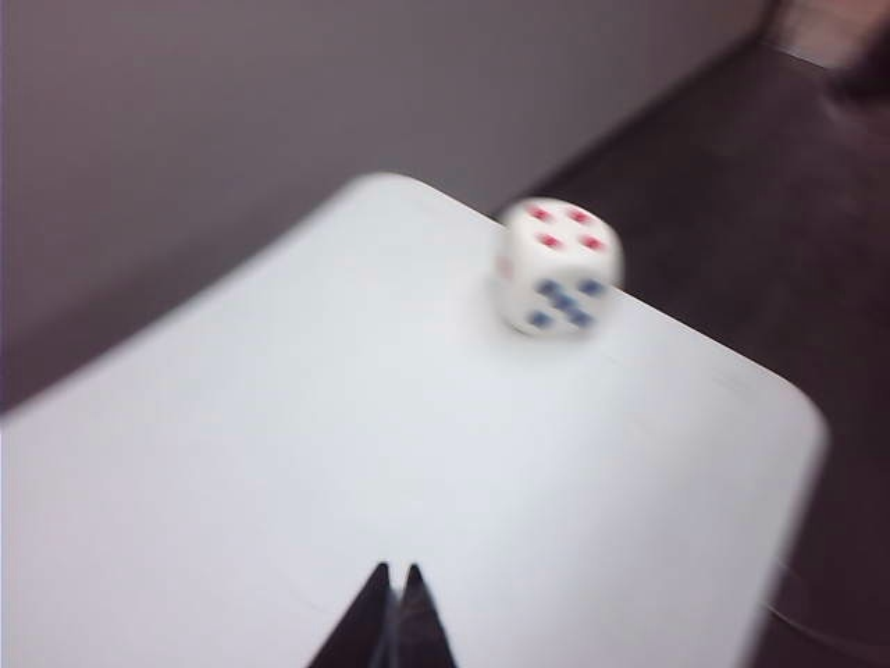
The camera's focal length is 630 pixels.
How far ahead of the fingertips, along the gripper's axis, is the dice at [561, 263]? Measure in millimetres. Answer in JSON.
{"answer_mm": 369}

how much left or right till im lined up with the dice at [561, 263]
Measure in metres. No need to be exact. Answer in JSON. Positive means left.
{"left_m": -0.08}

